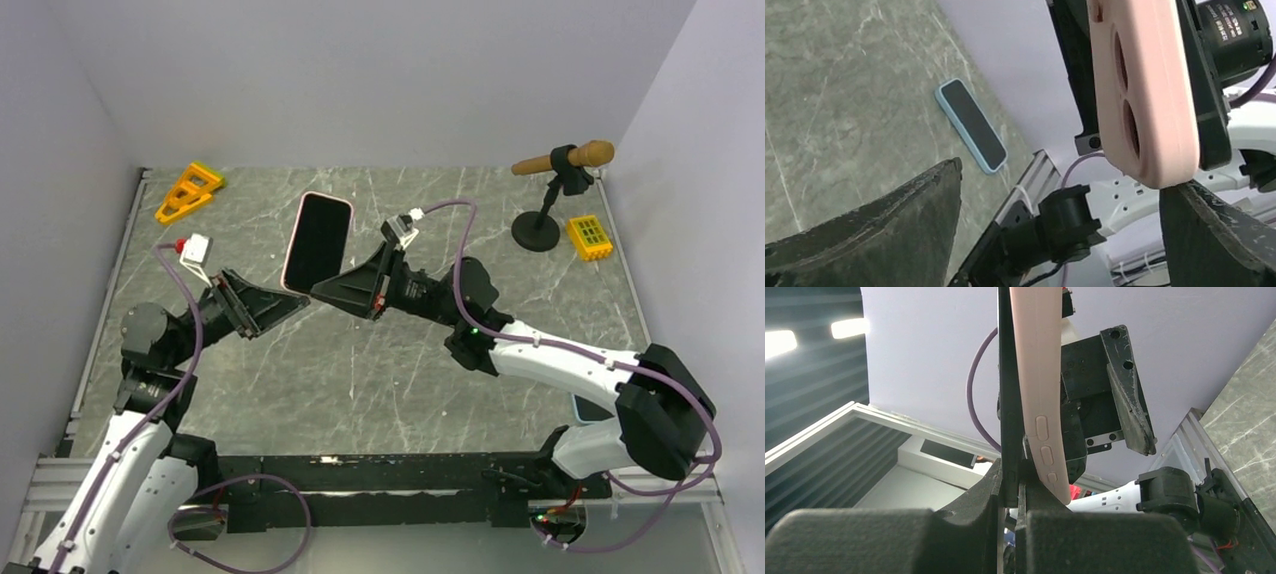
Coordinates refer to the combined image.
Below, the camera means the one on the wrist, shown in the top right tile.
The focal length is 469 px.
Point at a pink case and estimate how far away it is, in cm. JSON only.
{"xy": [1139, 16], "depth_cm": 10.3}
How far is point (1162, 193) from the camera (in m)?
0.138
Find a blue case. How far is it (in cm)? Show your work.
Pixel: (971, 123)
Edge pixels: (944, 82), (1000, 170)
Apparent size = √((1000 - 944)² + (170 - 82)²) = 104 px
Real size ≈ 15.8 cm
Distance from the camera = focal length · real size / apparent size = 469 · 15.8 / 104 = 71.3 cm
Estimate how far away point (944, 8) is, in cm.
85.3
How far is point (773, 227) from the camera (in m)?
0.380
